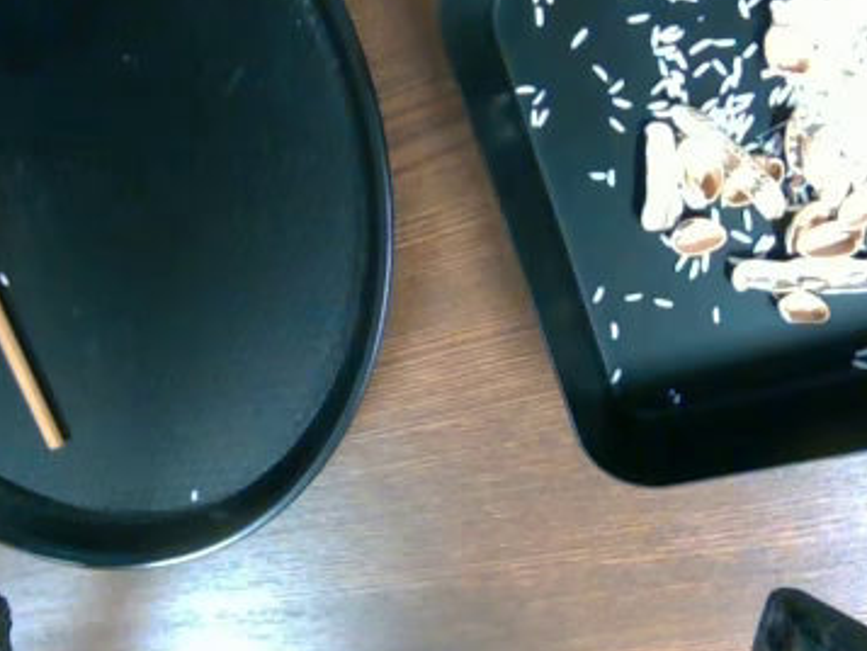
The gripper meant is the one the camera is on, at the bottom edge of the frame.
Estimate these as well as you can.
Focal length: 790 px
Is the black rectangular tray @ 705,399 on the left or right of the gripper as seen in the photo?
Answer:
right
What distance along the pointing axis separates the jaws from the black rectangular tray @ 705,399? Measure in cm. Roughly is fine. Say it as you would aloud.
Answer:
eighteen centimetres
